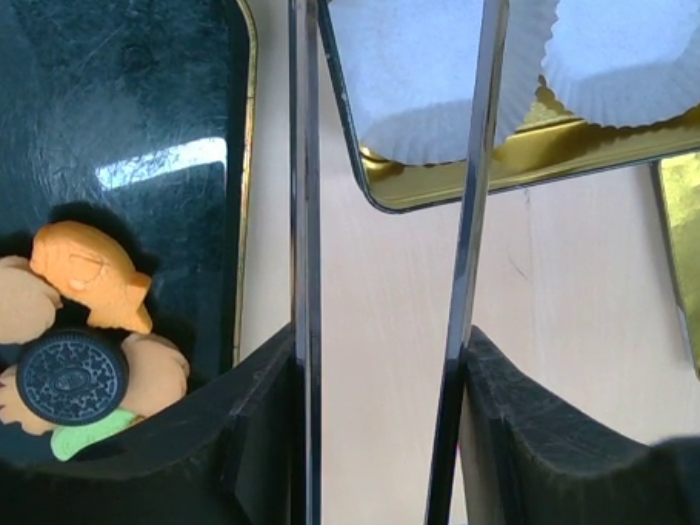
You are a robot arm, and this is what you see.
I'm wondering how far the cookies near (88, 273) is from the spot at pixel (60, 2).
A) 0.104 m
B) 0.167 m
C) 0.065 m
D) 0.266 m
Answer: A
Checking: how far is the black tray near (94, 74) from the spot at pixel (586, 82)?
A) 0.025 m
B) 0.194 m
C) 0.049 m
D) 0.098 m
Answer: B
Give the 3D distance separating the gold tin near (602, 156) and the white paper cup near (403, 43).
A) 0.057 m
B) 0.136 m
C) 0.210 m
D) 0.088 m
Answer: D
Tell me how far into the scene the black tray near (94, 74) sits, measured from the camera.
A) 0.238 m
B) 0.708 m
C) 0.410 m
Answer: A
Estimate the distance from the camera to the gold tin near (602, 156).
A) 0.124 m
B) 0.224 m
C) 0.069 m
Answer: B
